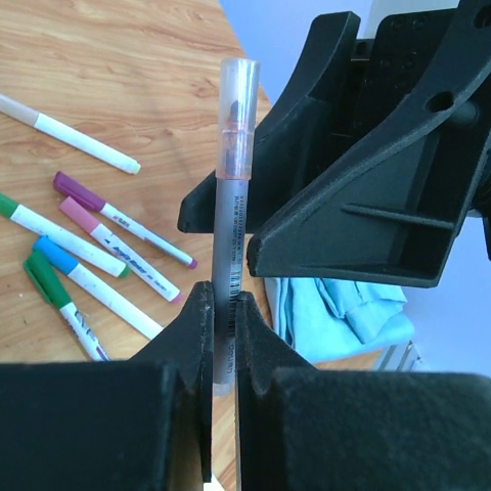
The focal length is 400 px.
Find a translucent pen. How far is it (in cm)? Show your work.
Location: (238, 76)
Edge pixels: (213, 225), (244, 227)
Size in pixels = sqrt((244 - 213)^2 + (227 - 225)^2) = 31 px
True size ≈ 1.0 cm
Distance from the camera = focal length * true size / size in pixels = 400 * 1.0 / 31 = 12.9 cm
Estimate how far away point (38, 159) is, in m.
0.304
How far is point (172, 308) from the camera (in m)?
0.342
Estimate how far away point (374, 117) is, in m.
0.169
